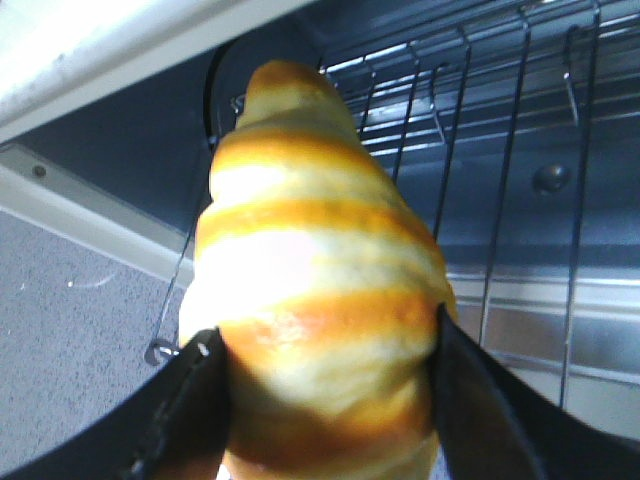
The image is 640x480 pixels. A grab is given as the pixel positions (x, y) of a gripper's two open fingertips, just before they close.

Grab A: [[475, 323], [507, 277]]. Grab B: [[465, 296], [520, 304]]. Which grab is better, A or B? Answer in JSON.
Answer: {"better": "B", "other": "slips"}

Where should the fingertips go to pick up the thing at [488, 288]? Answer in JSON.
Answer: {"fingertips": [[459, 301], [525, 293]]}

